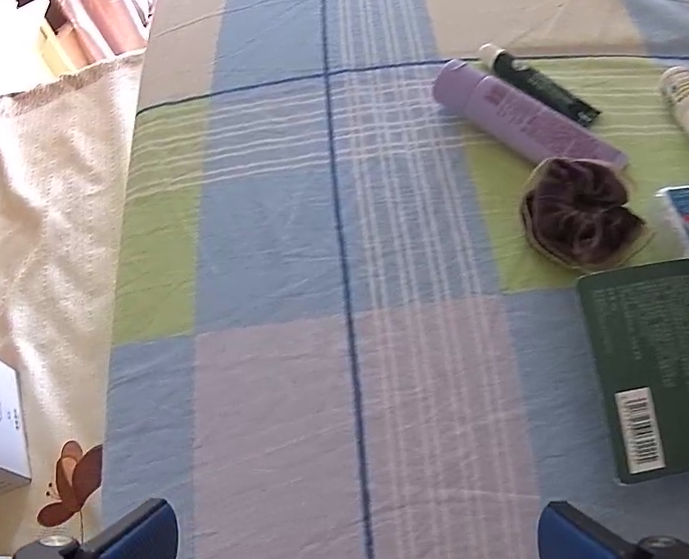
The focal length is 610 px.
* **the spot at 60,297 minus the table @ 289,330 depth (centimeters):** 36.4
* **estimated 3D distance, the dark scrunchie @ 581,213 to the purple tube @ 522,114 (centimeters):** 7.7
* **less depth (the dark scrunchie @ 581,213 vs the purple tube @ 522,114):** dark scrunchie
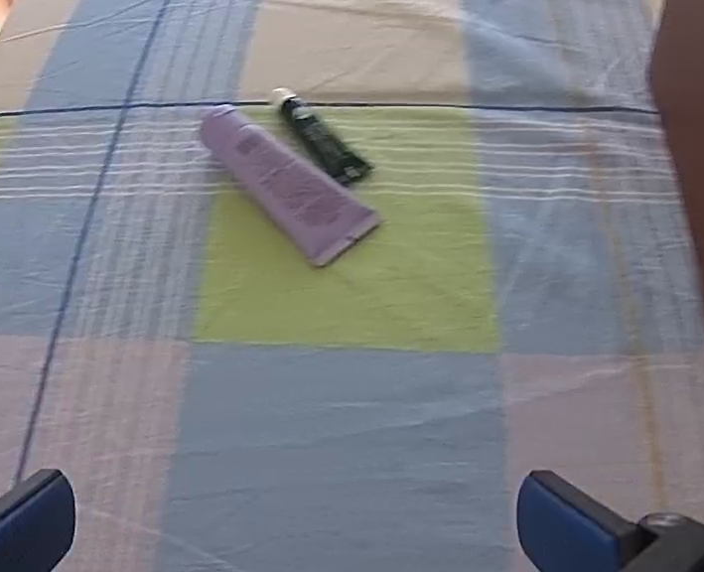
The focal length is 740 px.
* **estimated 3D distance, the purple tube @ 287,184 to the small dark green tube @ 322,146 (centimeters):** 4.2
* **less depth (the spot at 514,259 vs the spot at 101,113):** spot at 514,259
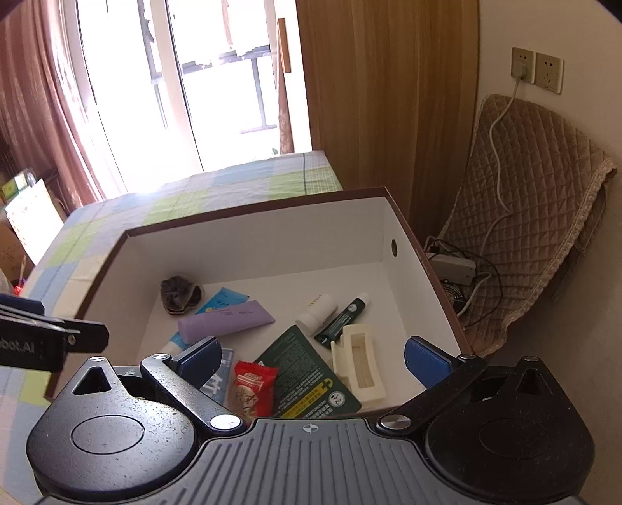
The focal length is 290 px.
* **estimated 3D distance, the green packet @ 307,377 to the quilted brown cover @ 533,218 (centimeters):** 58.1
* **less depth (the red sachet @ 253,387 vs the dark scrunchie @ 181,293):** red sachet
